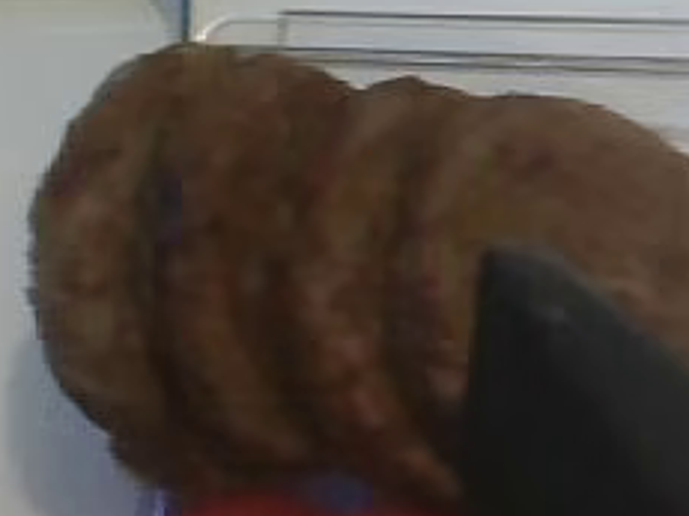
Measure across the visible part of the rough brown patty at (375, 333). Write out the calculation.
True span ≈ 8.4 cm
Opposite edges: (371, 482), (383, 86)
Span in pixels = √((383 − 371)² + (482 − 86)²) = 396 px
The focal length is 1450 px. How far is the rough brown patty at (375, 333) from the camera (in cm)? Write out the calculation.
Depth = focal length × true span ÷ span in pixels = 1450 × 8.4 ÷ 396 = 30.8 cm
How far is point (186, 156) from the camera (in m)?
0.286
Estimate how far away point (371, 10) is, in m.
0.382
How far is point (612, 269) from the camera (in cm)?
30.8
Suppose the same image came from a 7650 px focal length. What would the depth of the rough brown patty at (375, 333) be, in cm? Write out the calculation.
Depth = focal length × true span ÷ span in pixels = 7650 × 8.4 ÷ 396 = 162.3 cm
